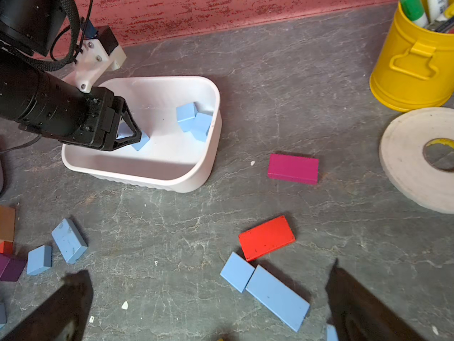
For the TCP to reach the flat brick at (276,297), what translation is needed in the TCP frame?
2.8 in to the right / 6.1 in down / 3.9 in forward
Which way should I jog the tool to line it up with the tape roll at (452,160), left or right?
right
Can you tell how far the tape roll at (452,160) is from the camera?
10.9 in
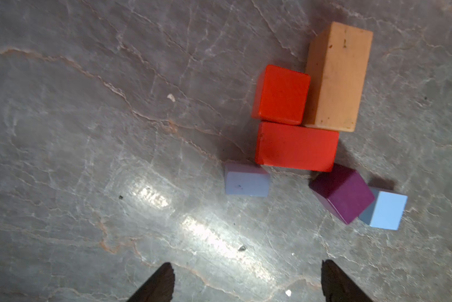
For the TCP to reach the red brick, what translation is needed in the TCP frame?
1.4 in to the right / 1.5 in up / 2.5 in forward
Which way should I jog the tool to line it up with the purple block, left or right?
right
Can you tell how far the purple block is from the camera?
5.2 in
